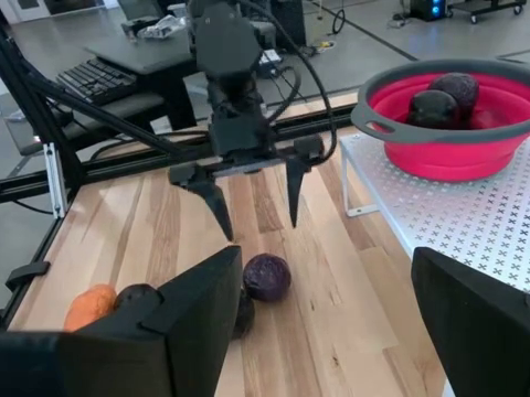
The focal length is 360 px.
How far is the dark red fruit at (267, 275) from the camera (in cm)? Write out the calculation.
Real size ≈ 5.9 cm
Endpoints: (267, 254), (267, 301)
Size in pixels = 301 − 254 = 47 px
Distance = focal length × real size ÷ size in pixels = 360 × 5.9 ÷ 47 = 45.2 cm
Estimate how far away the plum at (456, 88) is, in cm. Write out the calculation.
Real size ≈ 5.0 cm
Endpoints: (443, 76), (475, 105)
Size in pixels = √((475 − 443)² + (105 − 76)²) = 43 px
Distance = focal length × real size ÷ size in pixels = 360 × 5.0 ÷ 43 = 41.9 cm
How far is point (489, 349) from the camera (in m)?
0.07
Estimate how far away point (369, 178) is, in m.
0.42
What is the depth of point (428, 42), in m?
3.84
